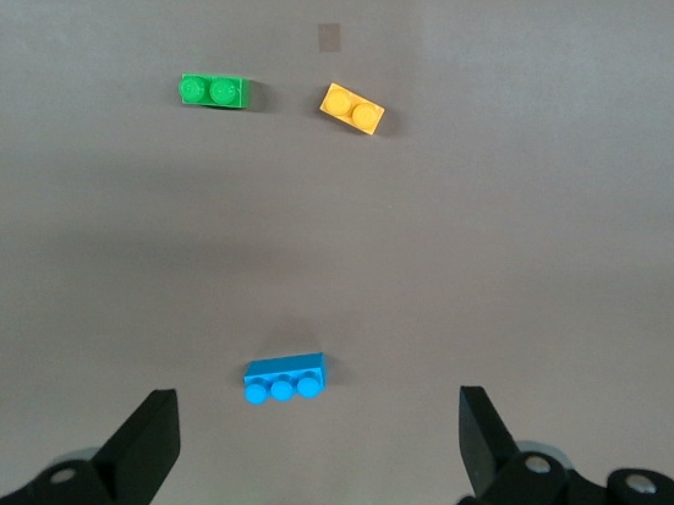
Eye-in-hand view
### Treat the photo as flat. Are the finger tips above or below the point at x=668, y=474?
above

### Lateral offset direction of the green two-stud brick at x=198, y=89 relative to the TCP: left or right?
left

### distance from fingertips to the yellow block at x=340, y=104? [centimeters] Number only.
37.3

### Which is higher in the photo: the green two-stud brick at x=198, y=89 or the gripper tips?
the green two-stud brick at x=198, y=89

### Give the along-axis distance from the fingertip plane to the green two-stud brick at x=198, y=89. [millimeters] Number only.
336

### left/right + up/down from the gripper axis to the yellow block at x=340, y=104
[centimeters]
left: 0.1; up: 14.9

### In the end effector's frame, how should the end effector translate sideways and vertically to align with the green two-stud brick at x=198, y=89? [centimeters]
left: 14.7; up: 16.4

